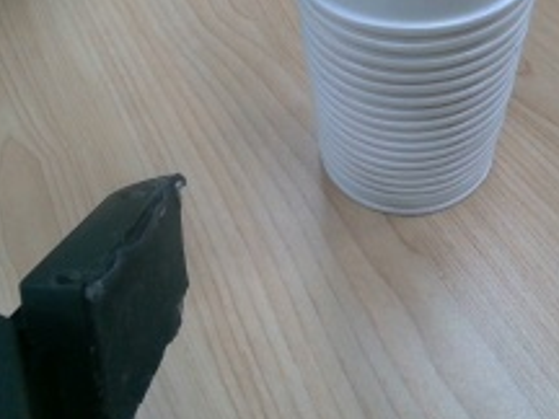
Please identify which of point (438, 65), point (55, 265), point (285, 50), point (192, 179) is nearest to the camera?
point (55, 265)

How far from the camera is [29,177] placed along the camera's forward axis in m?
0.259

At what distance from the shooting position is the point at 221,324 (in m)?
0.209

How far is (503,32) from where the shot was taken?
147 millimetres

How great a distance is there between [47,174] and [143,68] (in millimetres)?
69

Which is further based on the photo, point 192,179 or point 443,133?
point 192,179

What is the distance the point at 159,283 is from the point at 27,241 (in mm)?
174

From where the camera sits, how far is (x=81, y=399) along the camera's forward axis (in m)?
0.072

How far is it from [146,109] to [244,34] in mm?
63

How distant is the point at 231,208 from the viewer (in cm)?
23.3

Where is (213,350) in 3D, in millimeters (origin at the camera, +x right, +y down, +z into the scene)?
(-23, 50, 204)

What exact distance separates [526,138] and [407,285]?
8.4cm

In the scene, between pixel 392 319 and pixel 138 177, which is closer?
pixel 392 319

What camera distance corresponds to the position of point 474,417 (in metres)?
0.178

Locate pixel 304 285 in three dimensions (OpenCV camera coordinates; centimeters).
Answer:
(1.0, 2.8, 21.1)

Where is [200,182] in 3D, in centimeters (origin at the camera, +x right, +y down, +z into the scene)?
(-3.3, -1.2, 24.3)

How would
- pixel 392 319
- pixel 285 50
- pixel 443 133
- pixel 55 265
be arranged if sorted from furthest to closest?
pixel 285 50 > pixel 392 319 > pixel 443 133 > pixel 55 265

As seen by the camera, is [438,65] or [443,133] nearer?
[438,65]

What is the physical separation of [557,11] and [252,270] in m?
0.195

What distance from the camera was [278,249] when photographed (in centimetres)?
22.0

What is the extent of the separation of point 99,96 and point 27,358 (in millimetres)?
227

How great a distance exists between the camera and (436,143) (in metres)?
0.180

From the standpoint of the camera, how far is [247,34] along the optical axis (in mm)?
285
